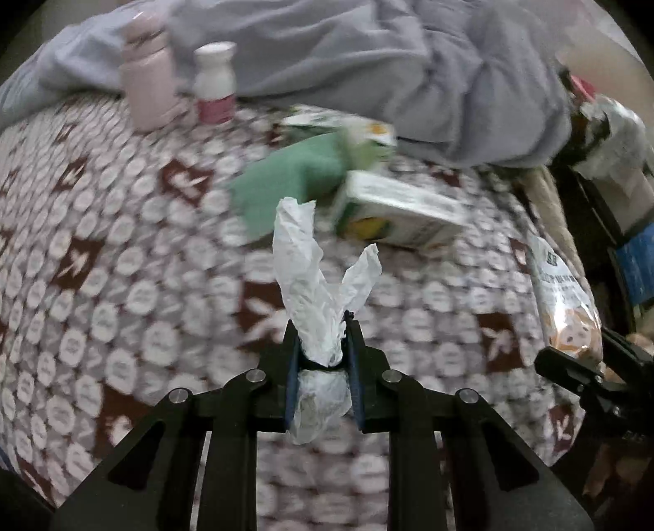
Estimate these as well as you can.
[request] From the camera, how far is the pink bottle at pixel (148, 84)? Give it in inches.
[reply] 7.1
[request] Given the patterned bedspread at pixel (119, 254) and the small white bottle at pixel (214, 80), return the one closer to the camera.
[reply] patterned bedspread
[request] Is distance camera to the spot at (168, 223) smaller than 3 inches? Answer yes or no.
[reply] no
[request] How far is it from the patterned bedspread at pixel (119, 254) over to the pink bottle at pixel (148, 84)? Give it in inches.
[reply] 8.0
[request] How far back is the spot at (230, 363) relative to the crumpled white tissue wad at pixel (313, 283), as seen by the camera? Give it in inches.
[reply] 1.5
[request] What distance is there between the spot at (487, 324) and the crumpled white tissue wad at pixel (313, 283)? Give it in inches.
[reply] 7.2
